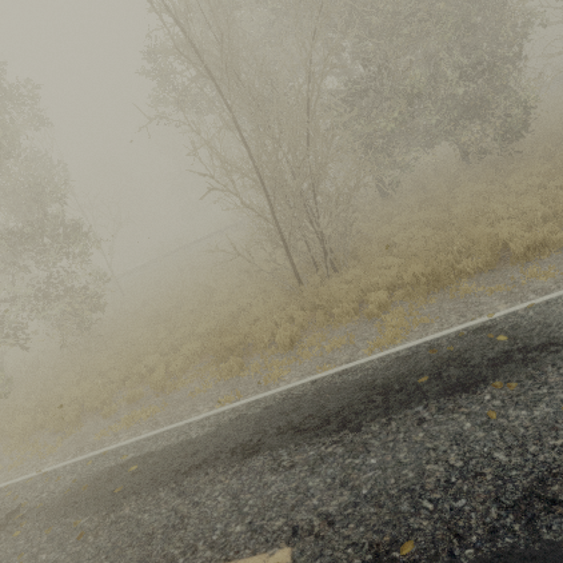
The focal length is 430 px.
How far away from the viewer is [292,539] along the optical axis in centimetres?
479

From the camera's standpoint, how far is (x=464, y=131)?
16.6 meters

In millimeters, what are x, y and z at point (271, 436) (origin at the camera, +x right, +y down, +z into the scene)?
(-178, 2390, 6742)

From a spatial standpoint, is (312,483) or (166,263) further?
(166,263)

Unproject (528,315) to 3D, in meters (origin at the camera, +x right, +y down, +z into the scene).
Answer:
(3.87, 0.52, 7.05)

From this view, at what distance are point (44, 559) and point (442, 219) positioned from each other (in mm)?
12748

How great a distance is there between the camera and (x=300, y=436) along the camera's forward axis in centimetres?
643

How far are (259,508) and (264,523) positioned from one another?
0.26 m

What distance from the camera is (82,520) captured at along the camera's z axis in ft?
21.9

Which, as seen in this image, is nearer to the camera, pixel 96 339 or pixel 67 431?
pixel 67 431

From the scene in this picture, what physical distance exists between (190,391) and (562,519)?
7.52 meters

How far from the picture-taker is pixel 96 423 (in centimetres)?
1068

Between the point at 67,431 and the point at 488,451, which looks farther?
the point at 67,431

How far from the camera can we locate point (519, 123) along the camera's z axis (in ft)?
52.6

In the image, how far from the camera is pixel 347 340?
29.9 ft

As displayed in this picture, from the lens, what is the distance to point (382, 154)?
18183 mm

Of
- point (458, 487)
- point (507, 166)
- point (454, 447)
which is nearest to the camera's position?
point (458, 487)

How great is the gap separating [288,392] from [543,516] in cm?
445

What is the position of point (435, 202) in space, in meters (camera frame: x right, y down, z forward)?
(5.41, -2.84, 15.40)

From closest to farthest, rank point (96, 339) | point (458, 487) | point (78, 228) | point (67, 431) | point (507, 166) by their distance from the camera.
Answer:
point (458, 487)
point (67, 431)
point (78, 228)
point (507, 166)
point (96, 339)

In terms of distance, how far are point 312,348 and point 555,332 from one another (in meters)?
4.59

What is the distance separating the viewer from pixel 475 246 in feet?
31.9

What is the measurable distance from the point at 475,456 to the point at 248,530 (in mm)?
2694
